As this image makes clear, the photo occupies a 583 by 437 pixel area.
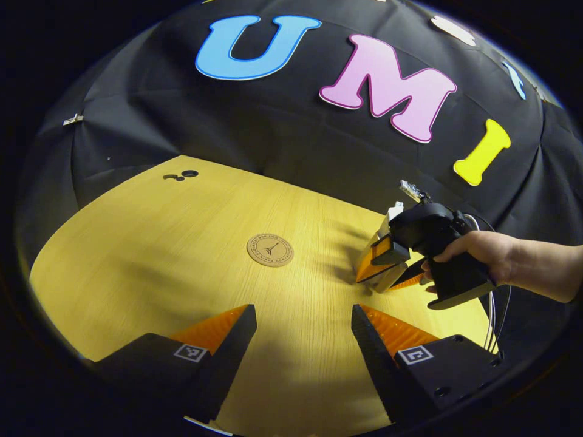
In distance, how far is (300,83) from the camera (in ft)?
1.241

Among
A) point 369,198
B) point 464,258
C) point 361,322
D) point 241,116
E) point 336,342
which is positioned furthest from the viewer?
point 369,198

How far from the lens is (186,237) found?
0.329 m

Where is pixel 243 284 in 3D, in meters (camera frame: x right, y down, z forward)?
(-0.077, 0.119, 0.287)

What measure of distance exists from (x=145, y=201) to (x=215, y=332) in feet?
1.380

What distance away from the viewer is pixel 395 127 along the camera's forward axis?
41.3 cm

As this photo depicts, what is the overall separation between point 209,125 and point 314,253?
1.647 ft

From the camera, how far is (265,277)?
0.312m

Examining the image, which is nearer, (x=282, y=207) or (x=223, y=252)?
(x=223, y=252)

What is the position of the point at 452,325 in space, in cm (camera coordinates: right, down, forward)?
(38.1, 29.4, 27.6)

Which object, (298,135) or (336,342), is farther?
(298,135)

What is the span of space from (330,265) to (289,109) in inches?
17.54

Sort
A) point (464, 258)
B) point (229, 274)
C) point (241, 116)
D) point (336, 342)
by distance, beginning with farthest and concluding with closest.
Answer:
point (241, 116) → point (229, 274) → point (336, 342) → point (464, 258)

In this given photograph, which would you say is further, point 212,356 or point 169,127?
point 169,127

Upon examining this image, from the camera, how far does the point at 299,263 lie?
363 millimetres

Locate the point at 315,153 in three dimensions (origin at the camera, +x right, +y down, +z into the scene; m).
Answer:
(0.065, -0.209, 0.523)

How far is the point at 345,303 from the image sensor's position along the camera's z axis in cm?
30.4

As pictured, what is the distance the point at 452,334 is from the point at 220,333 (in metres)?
0.486

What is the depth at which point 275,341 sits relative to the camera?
0.712 ft

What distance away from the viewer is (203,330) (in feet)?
0.324

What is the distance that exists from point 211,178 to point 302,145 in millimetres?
279

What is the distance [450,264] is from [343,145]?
432 mm

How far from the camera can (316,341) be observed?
22.8 cm
